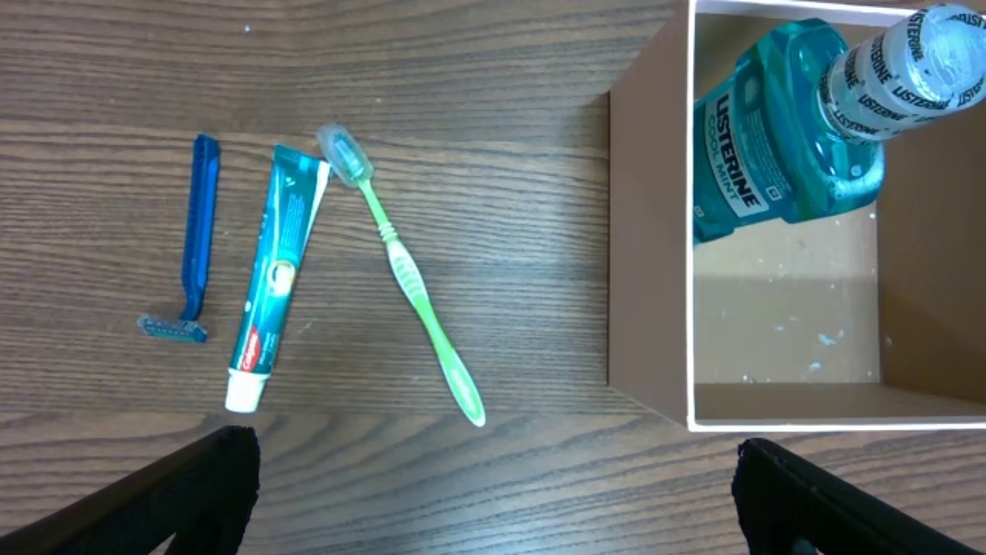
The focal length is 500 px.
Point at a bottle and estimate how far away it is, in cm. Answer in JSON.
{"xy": [817, 99], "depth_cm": 18.0}
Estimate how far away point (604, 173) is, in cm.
30.9
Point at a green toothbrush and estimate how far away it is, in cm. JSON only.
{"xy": [350, 164], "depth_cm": 27.3}
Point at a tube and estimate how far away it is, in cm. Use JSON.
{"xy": [299, 171], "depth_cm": 27.6}
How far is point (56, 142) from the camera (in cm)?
27.6
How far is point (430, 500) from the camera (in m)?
0.289
